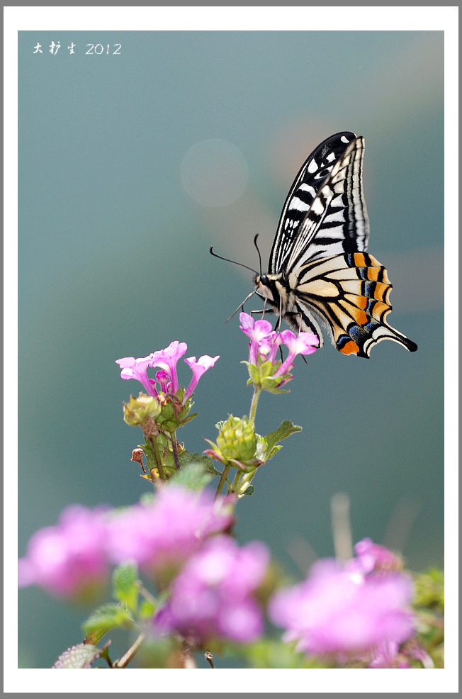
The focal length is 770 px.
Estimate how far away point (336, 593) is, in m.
0.106
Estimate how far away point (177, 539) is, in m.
0.111
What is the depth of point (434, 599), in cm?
14.2
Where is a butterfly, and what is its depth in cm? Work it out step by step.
Pixel: (330, 254)
Edge pixels: (319, 146), (339, 350)
Size in the image = sqrt((339 - 319)^2 + (350 - 146)^2) = 205 px
True size ≈ 6.1 cm
Distance from the camera = focal length * true size / size in the image = 770 * 6.1 / 205 = 22.9 cm
